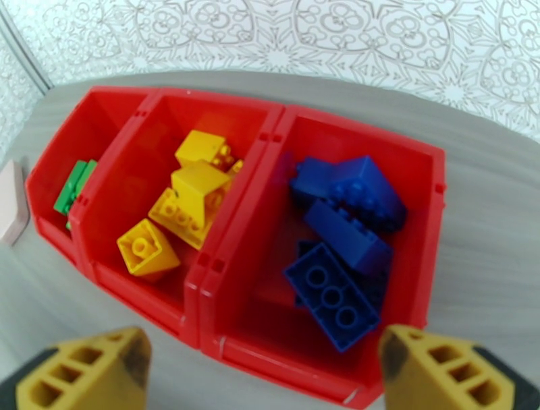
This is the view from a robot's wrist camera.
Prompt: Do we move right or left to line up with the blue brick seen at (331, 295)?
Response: The side of the gripper that the blue brick seen at (331, 295) is on is the right.

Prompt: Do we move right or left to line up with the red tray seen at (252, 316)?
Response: The side of the gripper that the red tray seen at (252, 316) is on is the left.

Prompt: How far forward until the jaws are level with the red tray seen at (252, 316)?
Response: Moving straight along its axis, the tool tip reaches the level of the red tray seen at (252, 316) after 9 cm.

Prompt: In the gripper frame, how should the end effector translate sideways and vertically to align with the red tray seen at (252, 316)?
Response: The in-plane displacement from the gripper axis to the red tray seen at (252, 316) amounts to 1 cm left and 8 cm down.

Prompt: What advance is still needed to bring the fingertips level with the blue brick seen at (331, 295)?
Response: Looking down the gripper's axis, the fingertips are behind the blue brick seen at (331, 295) by 7 cm.

